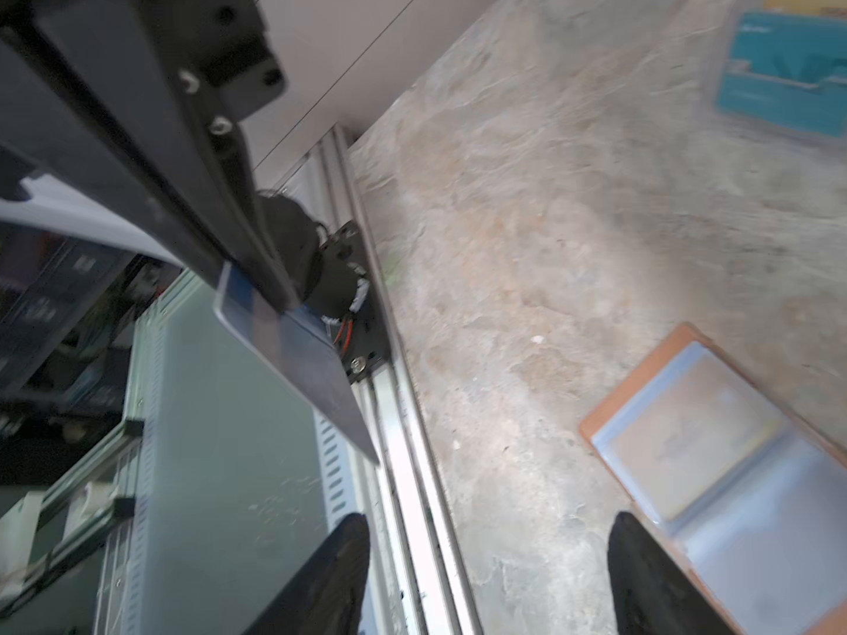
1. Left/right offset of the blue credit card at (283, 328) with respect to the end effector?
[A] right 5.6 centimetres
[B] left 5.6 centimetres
B
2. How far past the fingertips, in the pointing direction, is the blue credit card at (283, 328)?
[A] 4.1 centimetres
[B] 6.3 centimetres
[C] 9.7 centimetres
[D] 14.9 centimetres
A
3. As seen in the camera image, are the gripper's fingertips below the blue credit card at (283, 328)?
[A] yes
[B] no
A
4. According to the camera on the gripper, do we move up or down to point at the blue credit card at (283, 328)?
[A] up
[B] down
A
